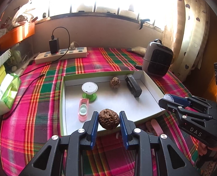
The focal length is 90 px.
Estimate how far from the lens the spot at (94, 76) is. 0.227 m
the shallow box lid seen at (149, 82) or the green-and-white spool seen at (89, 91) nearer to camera the green-and-white spool
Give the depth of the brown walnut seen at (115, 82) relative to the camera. 0.219 m
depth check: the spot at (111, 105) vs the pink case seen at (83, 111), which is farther the spot at (111, 105)
